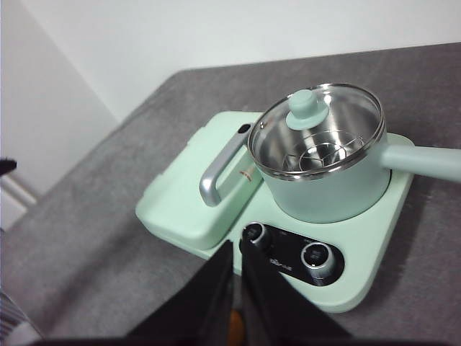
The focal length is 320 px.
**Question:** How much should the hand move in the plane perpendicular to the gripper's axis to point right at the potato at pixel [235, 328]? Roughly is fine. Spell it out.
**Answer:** left one millimetre, down two hundred thirty millimetres

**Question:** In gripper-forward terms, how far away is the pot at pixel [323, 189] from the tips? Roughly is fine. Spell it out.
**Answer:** two hundred twelve millimetres

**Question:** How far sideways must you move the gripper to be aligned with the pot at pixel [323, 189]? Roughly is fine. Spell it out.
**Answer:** right ninety-three millimetres

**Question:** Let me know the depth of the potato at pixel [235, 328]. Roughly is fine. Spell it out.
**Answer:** three hundred seventy-four millimetres

